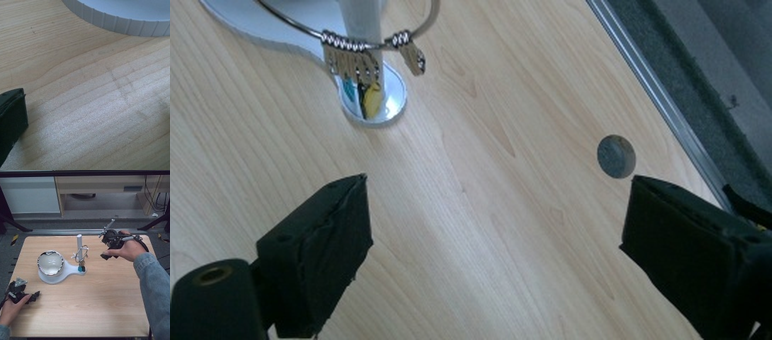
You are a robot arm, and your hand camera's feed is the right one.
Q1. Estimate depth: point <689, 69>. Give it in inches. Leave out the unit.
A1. 46.2

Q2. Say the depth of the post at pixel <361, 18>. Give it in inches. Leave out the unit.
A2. 6.5

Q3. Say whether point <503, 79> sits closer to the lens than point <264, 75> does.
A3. No.

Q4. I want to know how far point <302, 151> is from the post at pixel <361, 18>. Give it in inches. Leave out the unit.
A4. 5.7

